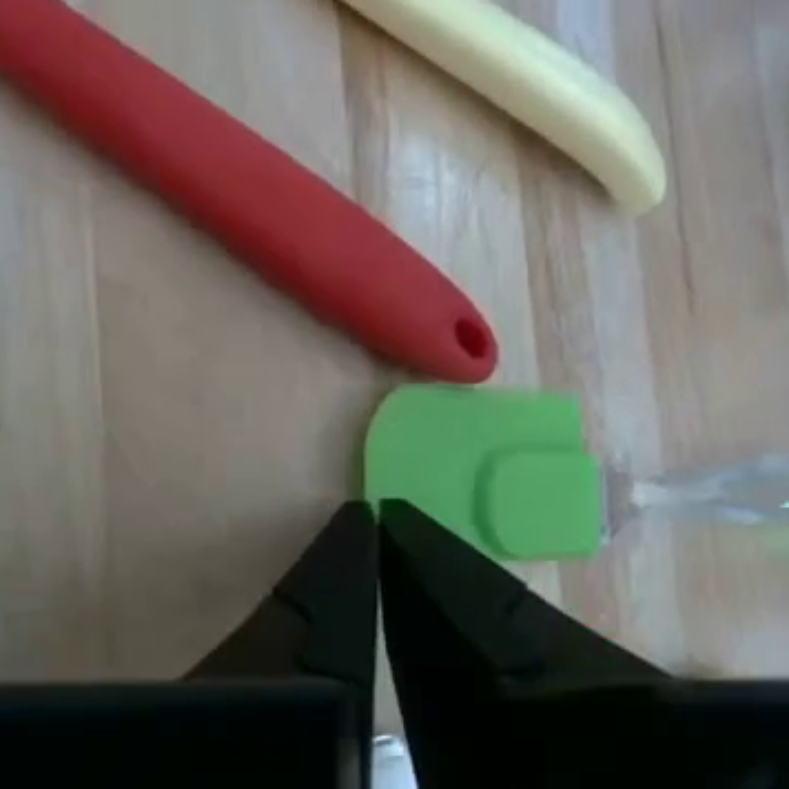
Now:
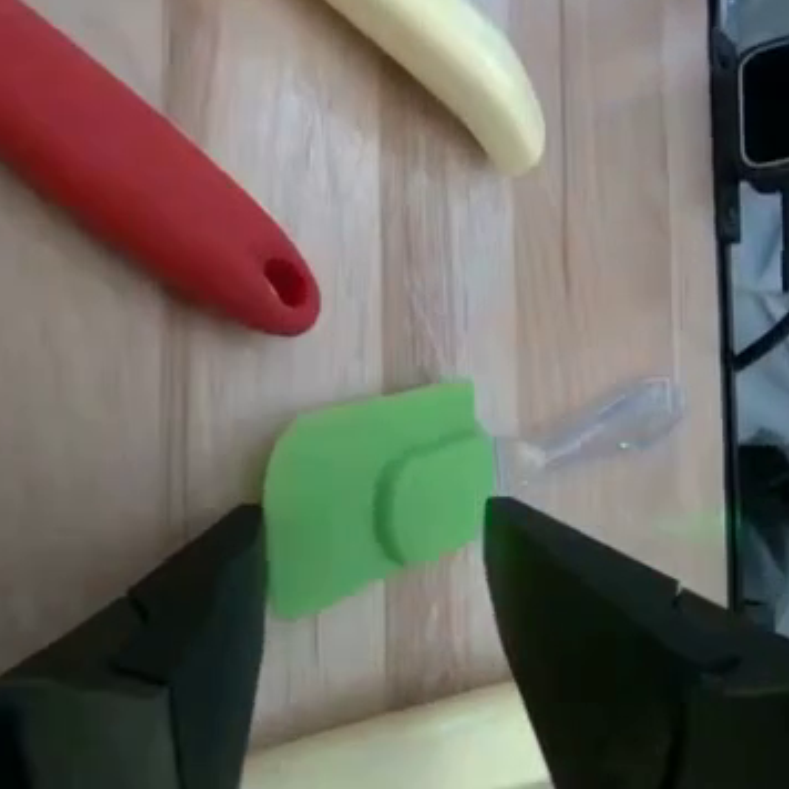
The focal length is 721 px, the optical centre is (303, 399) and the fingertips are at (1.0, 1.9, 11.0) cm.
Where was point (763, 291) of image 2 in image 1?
out of view
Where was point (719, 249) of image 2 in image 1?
out of view
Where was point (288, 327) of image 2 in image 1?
[473, 376]
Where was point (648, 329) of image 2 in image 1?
[771, 340]
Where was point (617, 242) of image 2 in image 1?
[734, 260]
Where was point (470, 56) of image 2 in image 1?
[596, 117]
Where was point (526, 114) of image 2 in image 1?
[647, 160]
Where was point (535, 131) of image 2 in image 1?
[656, 176]
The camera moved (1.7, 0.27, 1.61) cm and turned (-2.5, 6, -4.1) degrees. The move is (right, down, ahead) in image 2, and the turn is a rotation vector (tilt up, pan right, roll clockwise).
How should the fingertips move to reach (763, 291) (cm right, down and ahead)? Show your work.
Match in image 1: out of view, so can't triangulate
Depth ≈ 26.0 cm
Right of the camera ≈ 16.8 cm
Down from the camera ≈ -3.9 cm
From the fingertips = (right, down, depth) - fingertips = (16.8, -3.9, 26.0) - (1.0, 1.9, 11.0) = (15.8, -5.8, 15.0) cm
Would closing now pinch that exact spot? no
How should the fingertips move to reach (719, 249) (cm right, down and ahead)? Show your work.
Match in image 1: out of view, so can't triangulate
Depth ≈ 25.4 cm
Right of the camera ≈ 14.8 cm
Down from the camera ≈ -5.4 cm
From the fingertips = (right, down, depth) - fingertips = (14.8, -5.4, 25.4) - (1.0, 1.9, 11.0) = (13.8, -7.3, 14.4) cm
Would closing now pinch that exact spot? no
